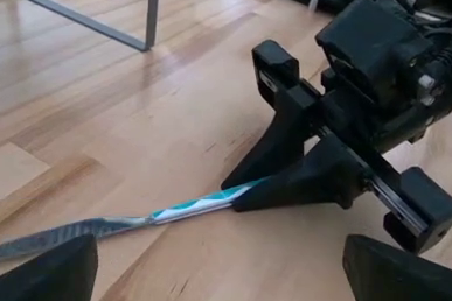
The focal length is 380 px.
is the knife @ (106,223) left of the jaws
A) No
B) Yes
B) Yes
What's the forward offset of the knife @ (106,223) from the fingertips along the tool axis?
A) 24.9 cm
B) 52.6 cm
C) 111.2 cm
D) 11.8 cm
D) 11.8 cm
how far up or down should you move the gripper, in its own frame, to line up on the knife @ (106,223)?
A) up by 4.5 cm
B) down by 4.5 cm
B) down by 4.5 cm
